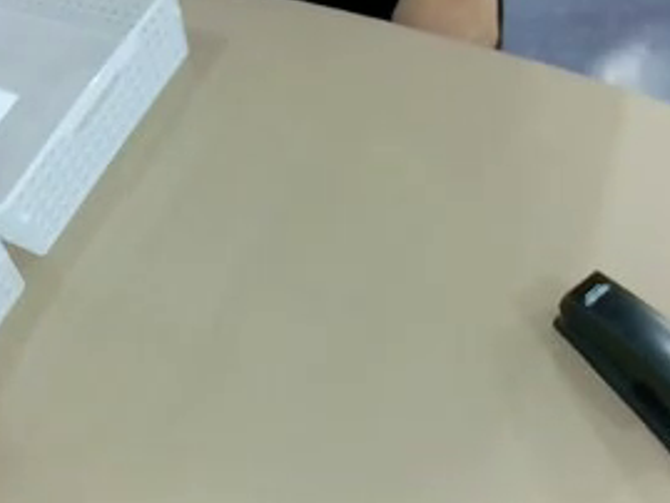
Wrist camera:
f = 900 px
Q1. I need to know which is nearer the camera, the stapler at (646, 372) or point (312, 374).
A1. stapler at (646, 372)

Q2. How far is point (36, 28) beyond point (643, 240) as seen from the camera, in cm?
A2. 15.7

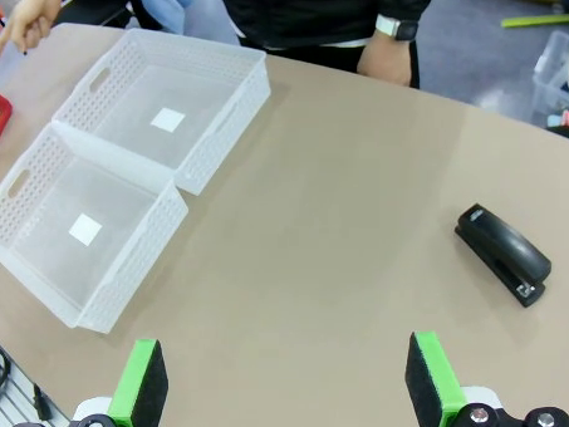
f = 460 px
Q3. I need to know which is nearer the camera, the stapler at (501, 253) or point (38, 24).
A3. stapler at (501, 253)

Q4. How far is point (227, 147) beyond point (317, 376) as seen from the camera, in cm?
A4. 16.0

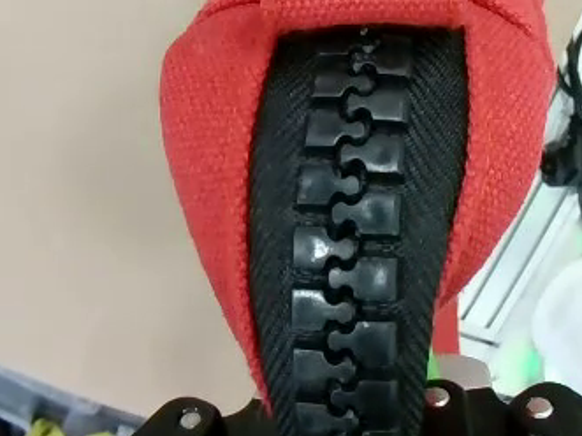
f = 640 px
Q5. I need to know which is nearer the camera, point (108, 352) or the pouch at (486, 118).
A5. pouch at (486, 118)

